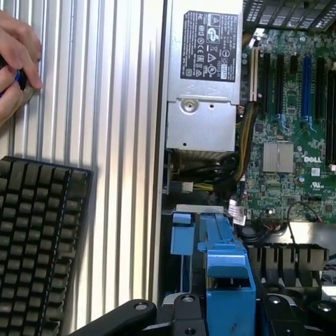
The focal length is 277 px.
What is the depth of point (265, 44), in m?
0.396
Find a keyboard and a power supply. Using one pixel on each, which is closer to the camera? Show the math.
Keyboard: pixel (28, 244), depth ≈ 35.9 cm
Power supply: pixel (203, 84), depth ≈ 24.5 cm
Compare the depths: 24.5 < 35.9
Closer: power supply
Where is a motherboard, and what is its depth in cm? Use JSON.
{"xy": [329, 119], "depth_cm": 39.7}
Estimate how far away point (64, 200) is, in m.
0.371
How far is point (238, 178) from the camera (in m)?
0.320
